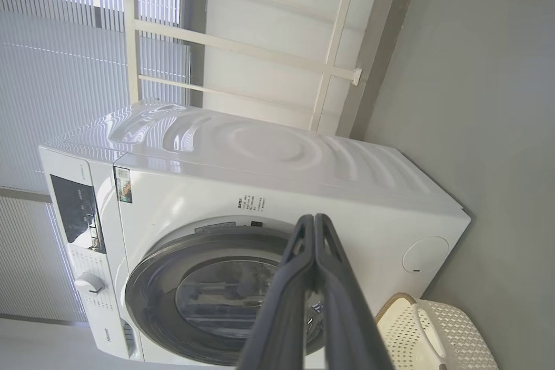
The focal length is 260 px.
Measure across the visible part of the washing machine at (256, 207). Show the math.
Real size ≈ 76.0 cm
Edges: (74, 275), (400, 154)
Size in the image = √((400 − 74)² + (275 − 154)²) = 348 px
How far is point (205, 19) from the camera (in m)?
0.92
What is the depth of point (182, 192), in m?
0.40
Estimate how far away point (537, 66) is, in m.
0.42
